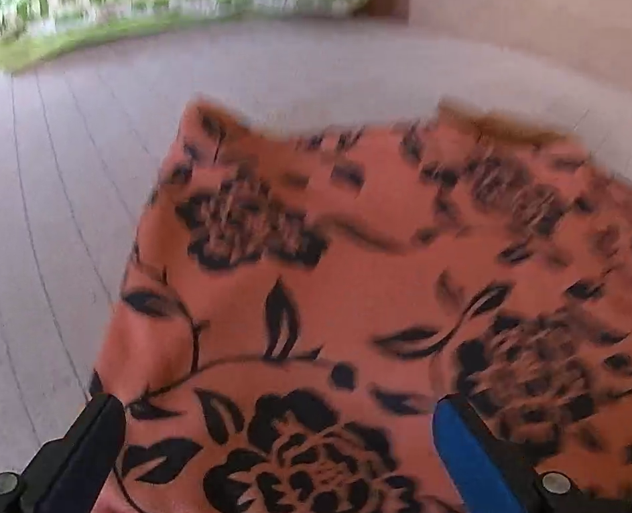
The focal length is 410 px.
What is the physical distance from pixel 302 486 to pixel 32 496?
0.302 feet

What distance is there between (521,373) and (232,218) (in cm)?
15.0

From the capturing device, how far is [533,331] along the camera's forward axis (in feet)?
0.554

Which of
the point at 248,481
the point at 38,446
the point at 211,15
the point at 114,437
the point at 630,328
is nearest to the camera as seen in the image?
the point at 114,437

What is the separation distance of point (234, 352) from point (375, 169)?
0.138 meters

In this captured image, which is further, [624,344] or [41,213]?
[41,213]

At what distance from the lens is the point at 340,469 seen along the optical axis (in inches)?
5.15

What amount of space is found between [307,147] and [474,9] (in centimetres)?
45.7

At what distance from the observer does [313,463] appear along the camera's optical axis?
131mm

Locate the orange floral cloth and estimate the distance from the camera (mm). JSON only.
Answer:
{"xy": [413, 307], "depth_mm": 172}

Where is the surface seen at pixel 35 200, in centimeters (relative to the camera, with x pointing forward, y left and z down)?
(24.9, 20.3, -4.5)

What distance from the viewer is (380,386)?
0.151 meters

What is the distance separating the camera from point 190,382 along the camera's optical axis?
14.1 centimetres

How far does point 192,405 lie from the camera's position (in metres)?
0.136

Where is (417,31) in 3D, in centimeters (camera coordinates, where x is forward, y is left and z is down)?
(48.9, -14.3, -30.7)

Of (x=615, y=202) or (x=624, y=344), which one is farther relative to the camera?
(x=615, y=202)

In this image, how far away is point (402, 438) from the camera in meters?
0.139

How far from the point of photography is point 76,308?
195 millimetres
